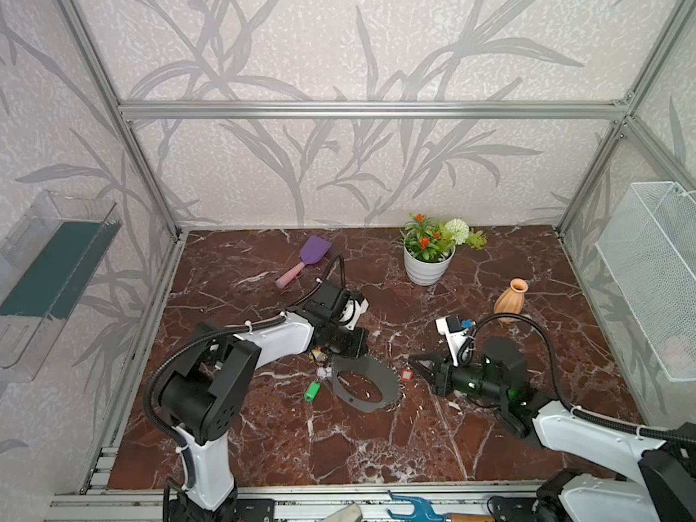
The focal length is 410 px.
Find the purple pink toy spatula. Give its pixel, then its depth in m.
(315, 248), 1.163 m
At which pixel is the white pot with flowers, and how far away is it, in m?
(429, 249), 0.994 m
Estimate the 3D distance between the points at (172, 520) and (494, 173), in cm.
108.7
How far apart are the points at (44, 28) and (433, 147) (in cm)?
85.0
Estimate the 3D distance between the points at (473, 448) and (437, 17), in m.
0.884
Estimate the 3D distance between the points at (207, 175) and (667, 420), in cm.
124.5
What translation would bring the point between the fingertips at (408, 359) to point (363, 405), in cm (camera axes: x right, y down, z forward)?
-8.8, 11.6, 6.6
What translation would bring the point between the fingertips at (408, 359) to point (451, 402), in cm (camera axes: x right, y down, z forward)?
10.4, 11.0, 6.7
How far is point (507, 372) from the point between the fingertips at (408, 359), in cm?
21.7
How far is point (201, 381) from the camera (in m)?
0.518
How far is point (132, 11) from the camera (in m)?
0.815
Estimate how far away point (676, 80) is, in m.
0.851
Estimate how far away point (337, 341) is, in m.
0.823
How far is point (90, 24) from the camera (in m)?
0.829
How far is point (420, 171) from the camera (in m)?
1.129
